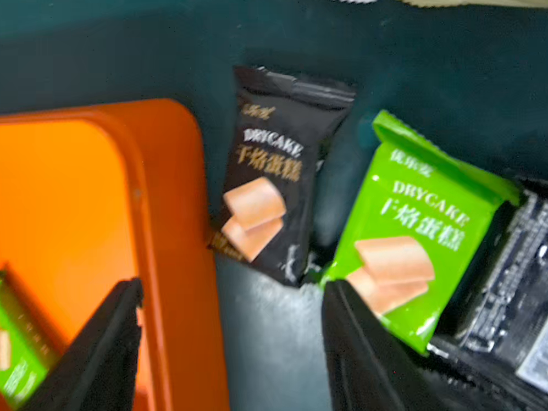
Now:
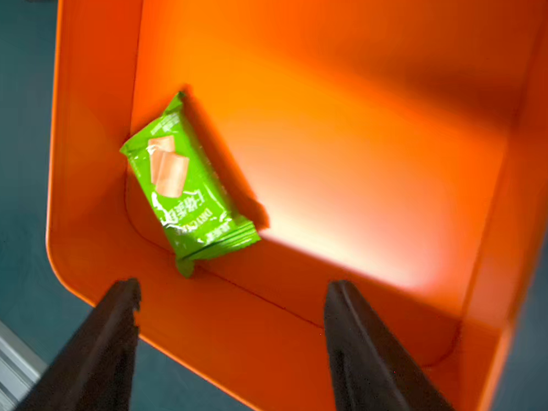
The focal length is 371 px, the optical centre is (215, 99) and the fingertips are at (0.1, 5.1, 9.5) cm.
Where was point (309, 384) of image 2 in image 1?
out of view
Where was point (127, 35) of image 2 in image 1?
out of view
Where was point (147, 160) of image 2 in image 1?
out of view
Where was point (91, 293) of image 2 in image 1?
out of view
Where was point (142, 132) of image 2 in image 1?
out of view
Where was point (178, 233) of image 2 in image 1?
[16, 401]
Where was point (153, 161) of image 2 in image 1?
out of view
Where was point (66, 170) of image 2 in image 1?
out of view
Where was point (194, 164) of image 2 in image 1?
[14, 334]
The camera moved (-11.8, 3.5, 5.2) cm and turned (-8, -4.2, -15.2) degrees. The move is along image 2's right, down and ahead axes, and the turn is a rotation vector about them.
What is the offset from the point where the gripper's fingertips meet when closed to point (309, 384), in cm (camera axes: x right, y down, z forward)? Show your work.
Match in image 1: out of view, so can't triangulate
Depth by eye ≈ 15.7 cm
Right of the camera ≈ 4.0 cm
Down from the camera ≈ 11.3 cm
From the fingertips = (right, down, depth) − fingertips = (4.0, 11.3, 15.7) − (0.1, 5.1, 9.5) = (3.9, 6.2, 6.2) cm
Would the fingertips close on that exact spot? no
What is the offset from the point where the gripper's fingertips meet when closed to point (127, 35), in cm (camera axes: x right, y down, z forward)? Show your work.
Match in image 1: out of view, so can't triangulate
Depth by eye ≈ 20.5 cm
Right of the camera ≈ -4.8 cm
Down from the camera ≈ -3.3 cm
From the fingertips = (right, down, depth) − fingertips = (-4.8, -3.3, 20.5) − (0.1, 5.1, 9.5) = (-4.9, -8.4, 11.0) cm
Would the fingertips close on that exact spot? no
